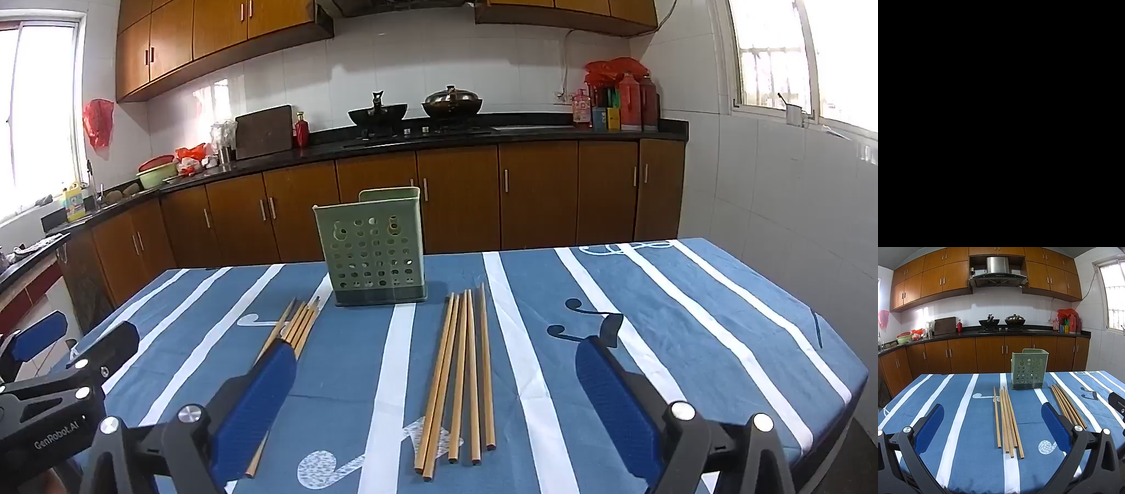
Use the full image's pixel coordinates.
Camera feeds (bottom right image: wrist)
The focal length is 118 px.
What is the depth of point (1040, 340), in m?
1.52
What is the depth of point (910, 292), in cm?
130.4
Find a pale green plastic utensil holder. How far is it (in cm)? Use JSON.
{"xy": [1028, 370], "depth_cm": 41.6}
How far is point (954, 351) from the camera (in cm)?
153.3
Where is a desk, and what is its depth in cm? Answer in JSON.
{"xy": [962, 418], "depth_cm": 30.7}
